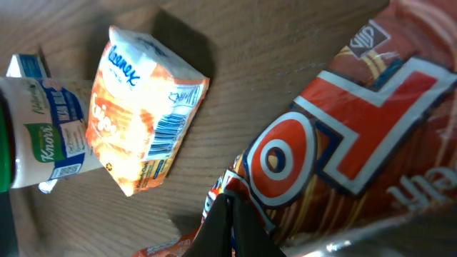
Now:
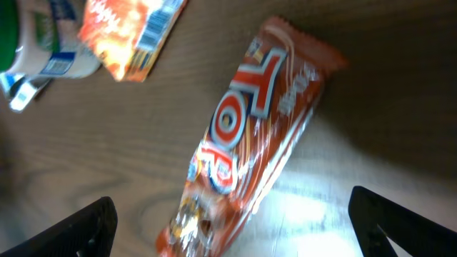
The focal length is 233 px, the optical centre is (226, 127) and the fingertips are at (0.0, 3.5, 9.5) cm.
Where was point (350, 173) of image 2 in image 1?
out of view
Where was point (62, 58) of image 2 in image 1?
[70, 163]
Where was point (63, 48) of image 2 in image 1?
[68, 154]
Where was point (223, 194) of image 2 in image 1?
out of view
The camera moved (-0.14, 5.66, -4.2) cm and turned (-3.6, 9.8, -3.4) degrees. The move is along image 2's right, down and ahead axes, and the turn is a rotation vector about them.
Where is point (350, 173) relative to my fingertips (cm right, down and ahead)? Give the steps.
Match in image 1: out of view, so can't triangulate
Estimated depth: about 12.0 cm
Right of the camera = (x - centre x) * depth / focal length = (350 - 226) * 12.0 / 233 = 6.4 cm
Down from the camera = (y - centre y) * depth / focal length = (173 - 127) * 12.0 / 233 = 2.4 cm
From the fingertips = (right, down, depth) - fingertips = (6.4, 2.4, 12.0) - (0.0, 3.5, 9.5) = (6.4, -1.1, 2.5) cm
Between the fingers? no
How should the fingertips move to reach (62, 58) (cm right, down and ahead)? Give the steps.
Match in image 1: (70, 163)
Lens distortion: small
With the camera's turn undone = (70, 163) rotated by (3.6, -9.8, 3.4) degrees = (4, 140)
Disparity in y = 140 - 58 = 82 px
Pixels from centre = 140 - 127 = 13 px
Depth = (focal length * move down - pixels from centre * move ahead) / disparity = (233 * 5.66 - 13 * (-4.2)) / 82 = (1318.78 - (-54.6)) / 82 = 1373.38 / 82 = 16.7 cm
Right of the camera: about -11.9 cm
Down from the camera: about -5.0 cm
From the fingertips = (right, down, depth) - fingertips = (-11.9, -5.0, 16.7) - (0.0, 3.5, 9.5) = (-11.9, -8.5, 7.2) cm
Between the fingers? no
